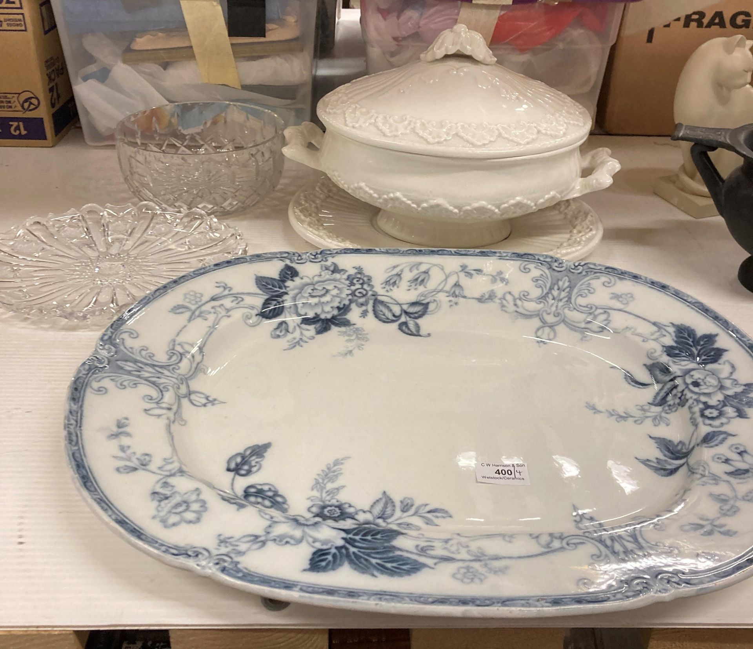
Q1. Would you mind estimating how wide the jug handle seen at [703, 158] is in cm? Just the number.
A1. 5

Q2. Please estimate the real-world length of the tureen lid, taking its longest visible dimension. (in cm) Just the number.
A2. 28

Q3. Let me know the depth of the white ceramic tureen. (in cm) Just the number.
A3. 104

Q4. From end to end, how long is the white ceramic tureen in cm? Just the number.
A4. 35

